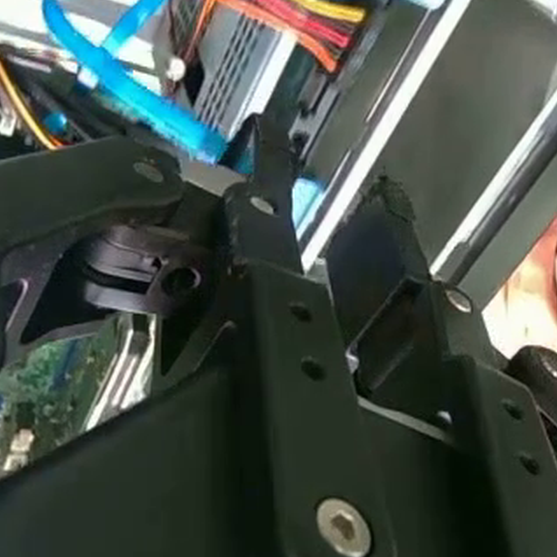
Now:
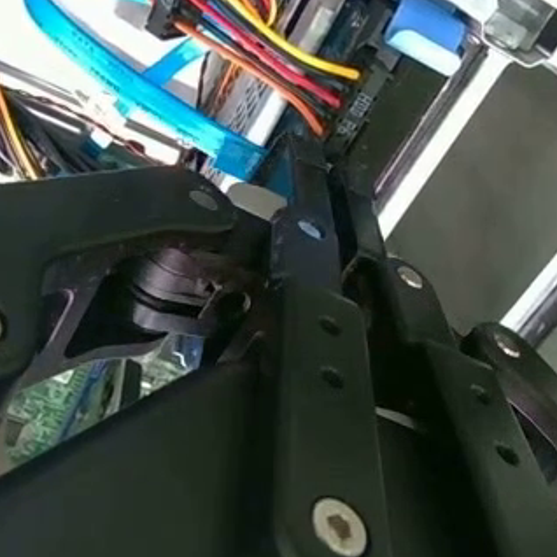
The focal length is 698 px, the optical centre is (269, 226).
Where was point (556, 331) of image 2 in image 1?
[525, 201]
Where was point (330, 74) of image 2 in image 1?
[338, 17]
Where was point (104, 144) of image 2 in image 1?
[91, 84]
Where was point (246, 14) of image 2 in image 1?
out of view
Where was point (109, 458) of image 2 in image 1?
on the gripper
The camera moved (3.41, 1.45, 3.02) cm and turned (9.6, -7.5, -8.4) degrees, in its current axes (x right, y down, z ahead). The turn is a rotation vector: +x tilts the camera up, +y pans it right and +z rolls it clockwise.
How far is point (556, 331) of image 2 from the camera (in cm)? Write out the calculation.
Same point in image 1: (525, 201)
Lens distortion: small
Corrected for the turn = (525, 201) rotated by (-9.6, 7.5, 8.4) degrees = (631, 368)
Parallax in x = 631 - 556 = 75 px
Pixels from centre = 631 - 269 = 362 px
Depth = (focal length * move right - pixels from centre * move ahead) / parallax = (698 * 3.41 - 362 * 3.02) / 75 = (2380.18 - 1093.24) / 75 = 1286.94 / 75 = 17.2 cm
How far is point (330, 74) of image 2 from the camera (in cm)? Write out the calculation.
Same point in image 1: (338, 17)
Lens distortion: small
Corrected for the turn = (338, 17) rotated by (-9.6, 7.5, 8.4) degrees = (449, 154)
Parallax in x = 449 - 330 = 119 px
Pixels from centre = 449 - 269 = 180 px
Depth = (focal length * move right - pixels from centre * move ahead) / parallax = (698 * 3.41 - 180 * 3.02) / 119 = (2380.18 - 543.6) / 119 = 1836.58 / 119 = 15.4 cm
